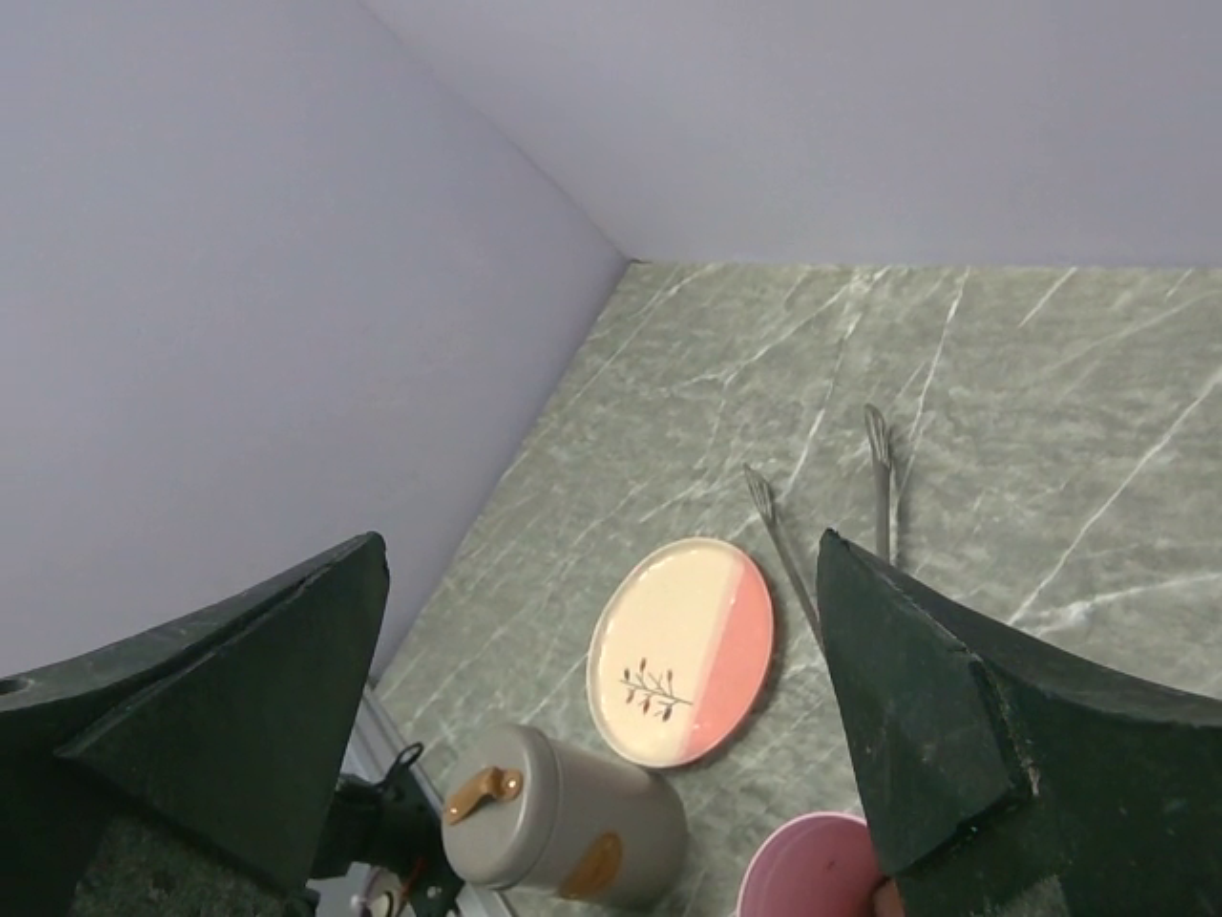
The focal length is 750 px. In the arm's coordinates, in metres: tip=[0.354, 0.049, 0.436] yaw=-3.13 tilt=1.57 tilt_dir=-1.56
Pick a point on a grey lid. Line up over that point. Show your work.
Grey lid: at (499, 841)
Spot straight below the gripper: (1138, 884)
Error right in the picture ≈ -0.332 m
Error up in the picture ≈ 0.039 m
Picture right, in the arm's axes = (cos(yaw), sin(yaw)) = (cos(-3.13), sin(-3.13)) = (-1.000, -0.012)
Picture up, in the arm's axes = (-sin(yaw), cos(yaw)) = (0.012, -1.000)
Move = error right × picture right + error up × picture up = -0.332 × (-1.000, -0.012) + 0.039 × (0.012, -1.000) = (0.332, -0.035) m
Target = tip + move = (0.354, 0.049) + (0.332, -0.035) = (0.686, 0.014) m
Distance to move = √(0.332² + (-0.035)²) = 0.334 m
Already lined up (within 0.02 m)? 0.334 ≥ 0.02, so no
